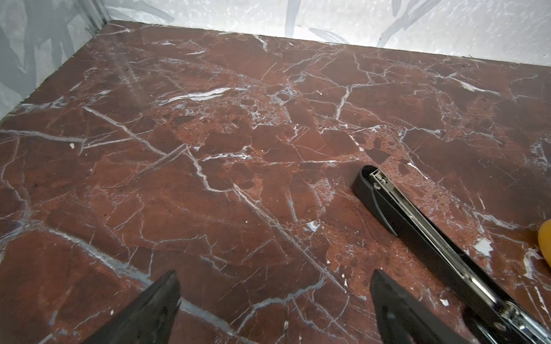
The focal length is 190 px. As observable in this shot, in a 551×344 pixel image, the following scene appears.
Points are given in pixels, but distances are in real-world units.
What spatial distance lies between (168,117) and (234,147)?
9.9cm

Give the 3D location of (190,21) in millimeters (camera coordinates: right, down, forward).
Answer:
(-179, -295, 408)

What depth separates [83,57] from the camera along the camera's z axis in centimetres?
30.6

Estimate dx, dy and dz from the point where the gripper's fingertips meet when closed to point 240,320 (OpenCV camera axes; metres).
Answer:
(-0.025, 0.057, 0.055)

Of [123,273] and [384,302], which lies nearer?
[384,302]

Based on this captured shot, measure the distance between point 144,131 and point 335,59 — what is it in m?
0.33

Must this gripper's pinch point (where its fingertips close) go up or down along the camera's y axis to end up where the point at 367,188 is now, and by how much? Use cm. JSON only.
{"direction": "up", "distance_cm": 3.5}

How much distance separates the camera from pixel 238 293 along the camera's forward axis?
0.16 meters

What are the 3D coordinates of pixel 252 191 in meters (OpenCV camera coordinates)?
(-0.024, 0.020, 0.207)

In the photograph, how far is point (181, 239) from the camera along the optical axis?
0.18 m

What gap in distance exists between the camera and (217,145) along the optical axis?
0.773 feet

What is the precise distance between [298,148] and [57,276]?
0.806 ft

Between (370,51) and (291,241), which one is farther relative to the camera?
(370,51)

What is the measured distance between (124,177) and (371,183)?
10.08 inches

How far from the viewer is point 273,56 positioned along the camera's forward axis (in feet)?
1.14

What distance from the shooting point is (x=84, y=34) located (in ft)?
1.26

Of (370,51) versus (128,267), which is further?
(370,51)

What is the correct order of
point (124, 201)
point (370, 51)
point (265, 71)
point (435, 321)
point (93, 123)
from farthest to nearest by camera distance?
point (370, 51) > point (265, 71) > point (93, 123) > point (124, 201) > point (435, 321)

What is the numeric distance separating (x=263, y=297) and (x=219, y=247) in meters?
0.05

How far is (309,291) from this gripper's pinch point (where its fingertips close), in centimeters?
8.6

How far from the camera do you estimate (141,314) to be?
0.228 feet

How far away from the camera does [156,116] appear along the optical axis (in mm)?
253

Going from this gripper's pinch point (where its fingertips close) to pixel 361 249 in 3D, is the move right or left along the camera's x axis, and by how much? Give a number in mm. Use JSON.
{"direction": "right", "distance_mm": 83}

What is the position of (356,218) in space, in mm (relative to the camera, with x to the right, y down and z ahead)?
(84, 45, 199)

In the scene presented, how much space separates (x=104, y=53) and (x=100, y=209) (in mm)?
276

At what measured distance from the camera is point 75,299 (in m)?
0.15

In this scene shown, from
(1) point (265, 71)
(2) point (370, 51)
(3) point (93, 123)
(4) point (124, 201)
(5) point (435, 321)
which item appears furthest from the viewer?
(2) point (370, 51)
